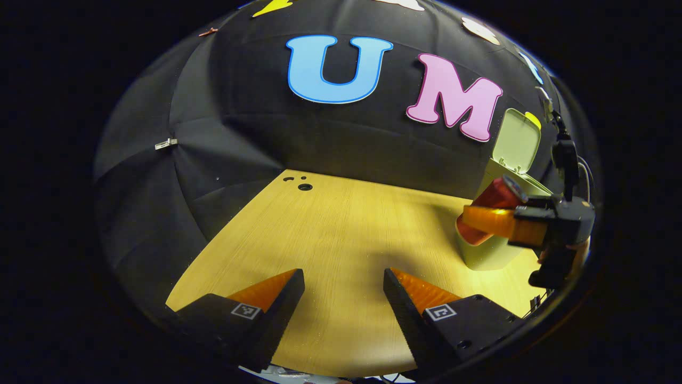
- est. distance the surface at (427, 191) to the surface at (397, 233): 33.5 centimetres
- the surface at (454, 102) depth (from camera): 40.0 centimetres
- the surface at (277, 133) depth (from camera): 56.3 centimetres
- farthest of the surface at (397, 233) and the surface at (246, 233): The surface at (397, 233)
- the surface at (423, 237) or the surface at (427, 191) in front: The surface at (423, 237)
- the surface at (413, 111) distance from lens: 46.0 centimetres
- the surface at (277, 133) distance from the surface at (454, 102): 65.5 centimetres
